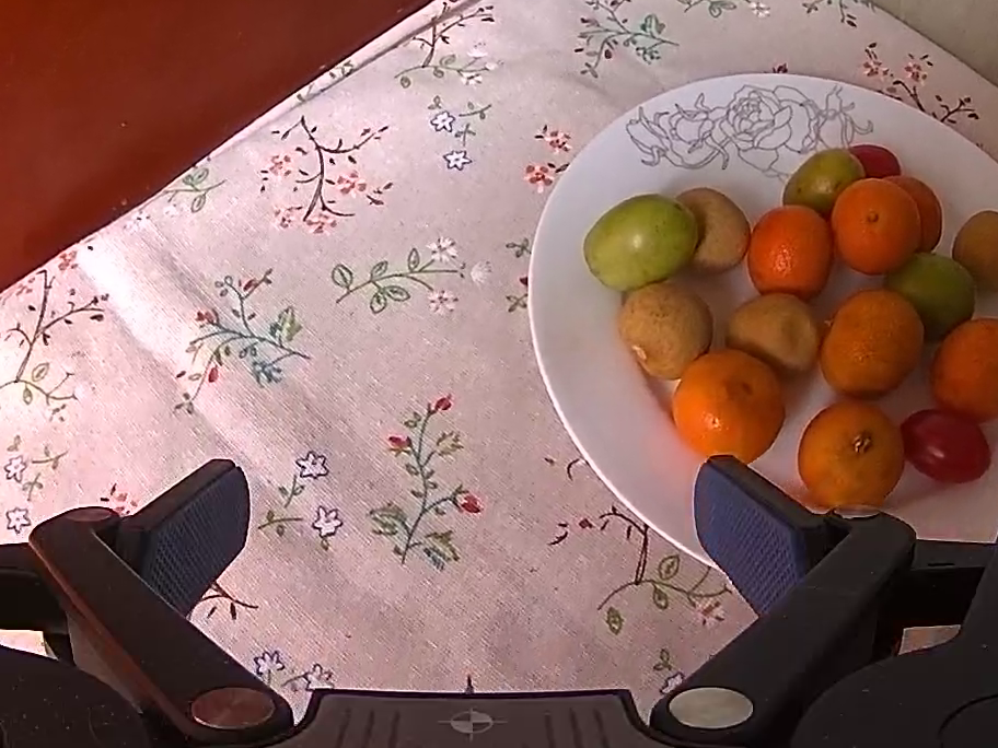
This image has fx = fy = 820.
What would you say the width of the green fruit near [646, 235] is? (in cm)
3.5 centimeters
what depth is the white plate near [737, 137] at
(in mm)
294 millimeters
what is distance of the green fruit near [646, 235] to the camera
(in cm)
23.8 centimeters
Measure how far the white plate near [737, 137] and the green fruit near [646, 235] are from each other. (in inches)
3.3 inches
